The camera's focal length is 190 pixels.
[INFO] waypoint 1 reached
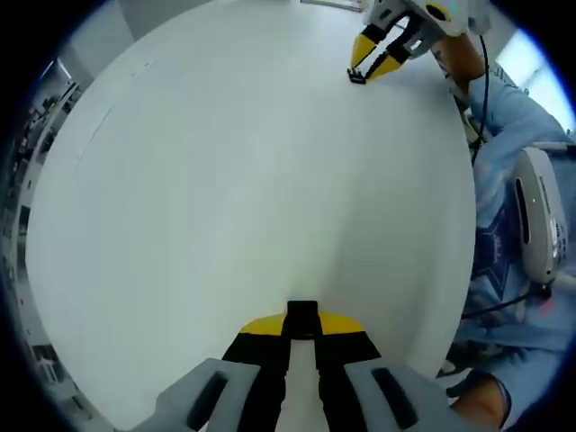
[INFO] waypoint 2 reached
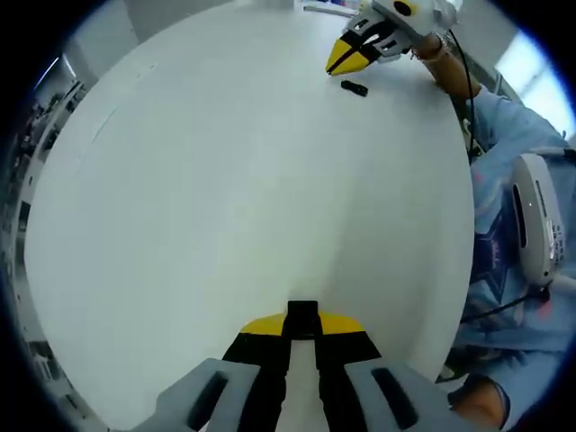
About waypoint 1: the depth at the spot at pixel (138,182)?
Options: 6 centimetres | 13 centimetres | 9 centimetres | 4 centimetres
13 centimetres
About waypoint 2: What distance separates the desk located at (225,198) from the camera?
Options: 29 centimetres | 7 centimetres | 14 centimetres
14 centimetres
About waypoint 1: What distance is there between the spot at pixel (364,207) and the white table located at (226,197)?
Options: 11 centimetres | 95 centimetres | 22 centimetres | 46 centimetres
11 centimetres
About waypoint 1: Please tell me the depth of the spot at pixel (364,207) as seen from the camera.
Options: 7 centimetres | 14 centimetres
14 centimetres
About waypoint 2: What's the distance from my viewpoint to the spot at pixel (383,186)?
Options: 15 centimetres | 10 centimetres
15 centimetres
